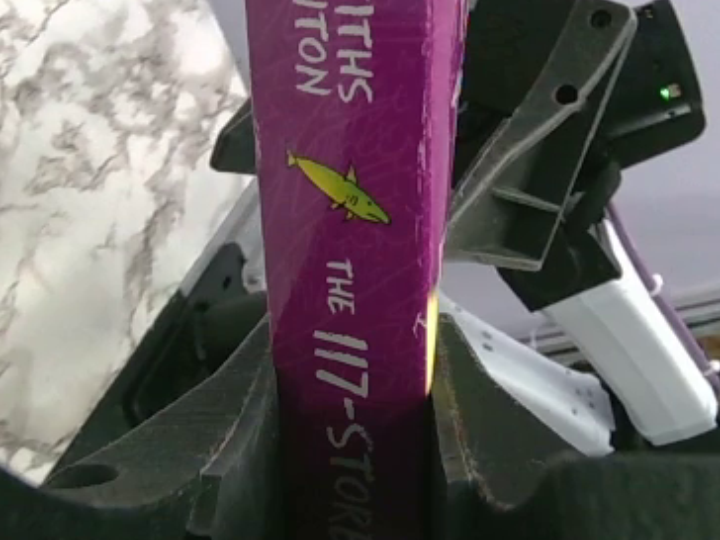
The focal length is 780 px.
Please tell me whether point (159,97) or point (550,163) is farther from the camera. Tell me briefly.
Point (159,97), I'd say.
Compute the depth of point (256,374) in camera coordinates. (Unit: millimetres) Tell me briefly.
Roughly 108 millimeters.
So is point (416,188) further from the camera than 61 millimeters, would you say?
yes
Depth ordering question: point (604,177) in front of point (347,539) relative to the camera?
no
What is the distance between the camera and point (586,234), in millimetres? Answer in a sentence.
Point (586,234) sits about 401 millimeters away.
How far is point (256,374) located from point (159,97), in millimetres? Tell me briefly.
About 495 millimeters, straight-line.
